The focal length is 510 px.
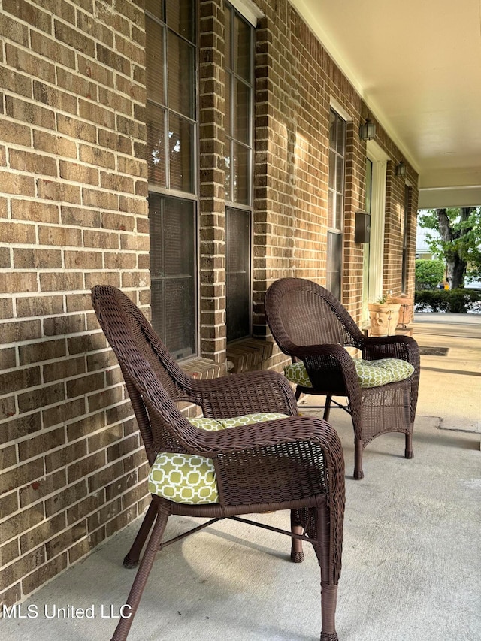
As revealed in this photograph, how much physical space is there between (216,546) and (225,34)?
265 centimetres

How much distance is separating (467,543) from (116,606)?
4.23 feet

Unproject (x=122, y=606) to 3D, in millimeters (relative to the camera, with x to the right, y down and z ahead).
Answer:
(-362, 876, 1574)

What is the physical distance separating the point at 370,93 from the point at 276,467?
526 centimetres

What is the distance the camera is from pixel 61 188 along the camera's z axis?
1.65 metres

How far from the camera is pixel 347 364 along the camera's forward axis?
250 centimetres

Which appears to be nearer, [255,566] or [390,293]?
[255,566]

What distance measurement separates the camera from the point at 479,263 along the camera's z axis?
712 inches

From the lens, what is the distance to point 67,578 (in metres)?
1.70

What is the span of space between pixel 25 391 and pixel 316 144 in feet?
11.0

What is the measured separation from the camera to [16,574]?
1.55 m

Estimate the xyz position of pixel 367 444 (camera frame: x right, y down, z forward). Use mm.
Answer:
(714, 695, 2881)

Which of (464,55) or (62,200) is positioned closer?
(62,200)

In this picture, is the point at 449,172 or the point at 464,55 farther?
the point at 449,172

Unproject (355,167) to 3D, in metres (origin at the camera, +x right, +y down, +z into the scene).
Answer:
(1.19, -1.59, 5.34)

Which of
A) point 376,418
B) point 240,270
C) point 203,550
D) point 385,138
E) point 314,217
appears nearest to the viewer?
point 203,550

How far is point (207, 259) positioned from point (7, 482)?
151 cm

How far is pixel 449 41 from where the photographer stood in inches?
168

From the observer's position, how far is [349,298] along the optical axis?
537 cm

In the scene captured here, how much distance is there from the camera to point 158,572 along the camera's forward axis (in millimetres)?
1748

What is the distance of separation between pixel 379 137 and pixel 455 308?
945 centimetres

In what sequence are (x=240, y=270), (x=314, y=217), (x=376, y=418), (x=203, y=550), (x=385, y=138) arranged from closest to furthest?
(x=203, y=550), (x=376, y=418), (x=240, y=270), (x=314, y=217), (x=385, y=138)

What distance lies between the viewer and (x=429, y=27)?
13.1 feet
